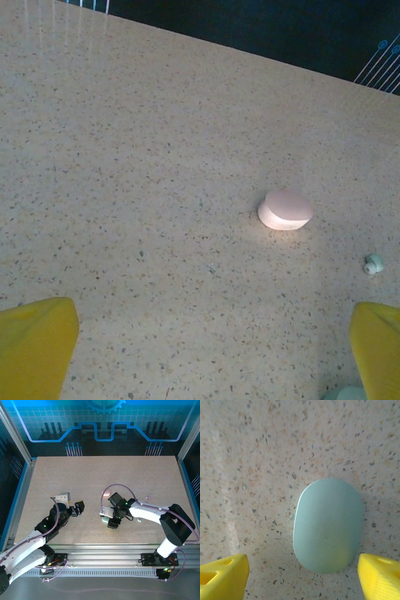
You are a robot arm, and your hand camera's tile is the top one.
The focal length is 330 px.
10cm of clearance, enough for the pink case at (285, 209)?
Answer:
Yes.
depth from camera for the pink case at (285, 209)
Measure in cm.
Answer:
33.6cm.
